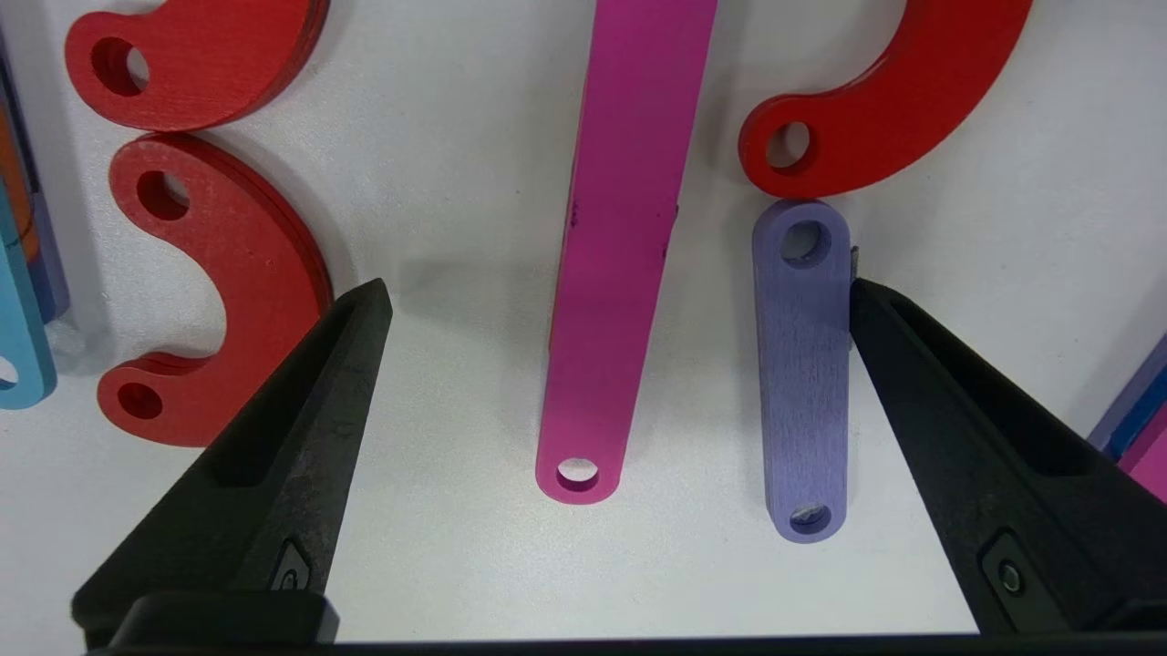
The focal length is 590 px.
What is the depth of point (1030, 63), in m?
0.11
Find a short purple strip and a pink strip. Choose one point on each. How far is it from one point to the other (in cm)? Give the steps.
Short purple strip: at (801, 374), depth ≈ 12.9 cm
Pink strip: at (621, 229), depth ≈ 11.3 cm
Gap across the image ≈ 5.0 cm
Depth gap = 12.9 - 11.3 = 1.6 cm
Distance = sqrt(gap across the image^2 + depth gap^2) = sqrt(5.0^2 + 1.6^2) = 5.2 cm
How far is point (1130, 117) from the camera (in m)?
0.11
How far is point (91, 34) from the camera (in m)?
0.10
